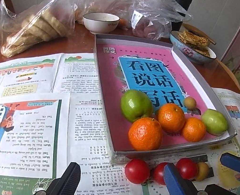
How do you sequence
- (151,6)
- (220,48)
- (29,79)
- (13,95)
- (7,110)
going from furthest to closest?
1. (220,48)
2. (151,6)
3. (29,79)
4. (13,95)
5. (7,110)

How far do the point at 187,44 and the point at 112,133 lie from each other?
397mm

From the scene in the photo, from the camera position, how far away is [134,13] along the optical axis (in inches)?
16.85

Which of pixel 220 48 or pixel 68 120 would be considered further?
pixel 220 48

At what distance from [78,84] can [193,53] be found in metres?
0.352

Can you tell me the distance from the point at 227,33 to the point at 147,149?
68.64 inches

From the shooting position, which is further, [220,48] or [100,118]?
[220,48]

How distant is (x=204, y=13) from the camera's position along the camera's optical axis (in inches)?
41.31

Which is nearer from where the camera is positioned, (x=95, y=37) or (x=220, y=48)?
(x=95, y=37)

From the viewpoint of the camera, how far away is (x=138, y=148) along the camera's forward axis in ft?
0.505

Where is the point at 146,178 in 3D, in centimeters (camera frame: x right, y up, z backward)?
(3.0, -8.9, -14.3)

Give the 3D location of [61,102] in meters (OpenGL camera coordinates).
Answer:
(-0.093, -0.006, -0.220)

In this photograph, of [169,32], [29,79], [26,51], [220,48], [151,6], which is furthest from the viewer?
[220,48]

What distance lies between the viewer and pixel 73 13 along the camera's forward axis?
367 mm

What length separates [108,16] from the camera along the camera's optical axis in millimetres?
461

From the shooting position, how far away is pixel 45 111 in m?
0.204

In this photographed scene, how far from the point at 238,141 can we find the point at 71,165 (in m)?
0.333

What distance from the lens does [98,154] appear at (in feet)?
0.569

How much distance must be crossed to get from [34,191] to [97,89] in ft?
0.626

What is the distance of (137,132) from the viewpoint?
15.6cm

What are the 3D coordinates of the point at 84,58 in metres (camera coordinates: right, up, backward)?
(-0.080, 0.092, -0.322)

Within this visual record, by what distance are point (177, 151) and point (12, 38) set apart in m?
0.449

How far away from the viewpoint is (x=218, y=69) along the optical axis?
487mm
